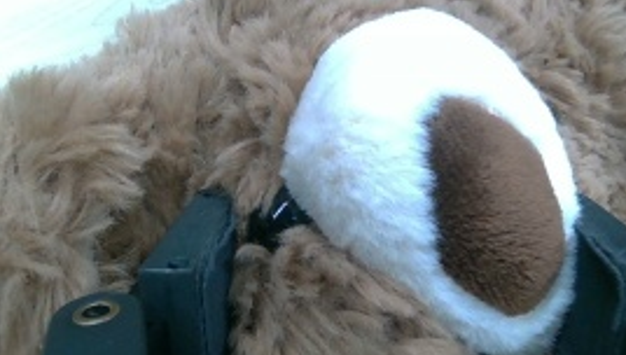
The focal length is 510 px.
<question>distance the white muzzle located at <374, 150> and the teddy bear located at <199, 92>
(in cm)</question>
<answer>3.7 centimetres</answer>
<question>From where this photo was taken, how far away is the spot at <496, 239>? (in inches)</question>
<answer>3.0 inches</answer>
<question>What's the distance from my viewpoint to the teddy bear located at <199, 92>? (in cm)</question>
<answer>9.7 centimetres</answer>
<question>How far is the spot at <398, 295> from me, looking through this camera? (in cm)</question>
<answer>8.1 centimetres</answer>
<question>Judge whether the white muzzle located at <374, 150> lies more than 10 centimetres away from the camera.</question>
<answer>Nope</answer>
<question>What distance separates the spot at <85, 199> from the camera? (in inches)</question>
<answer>3.5 inches</answer>
